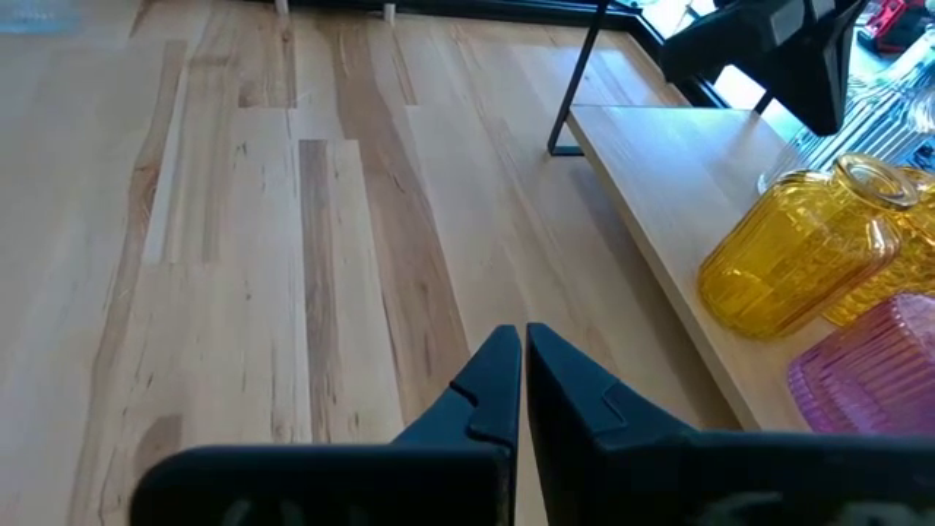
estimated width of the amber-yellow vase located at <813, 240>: 6cm
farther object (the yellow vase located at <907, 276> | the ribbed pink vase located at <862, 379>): the yellow vase
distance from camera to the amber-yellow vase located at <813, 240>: 22cm
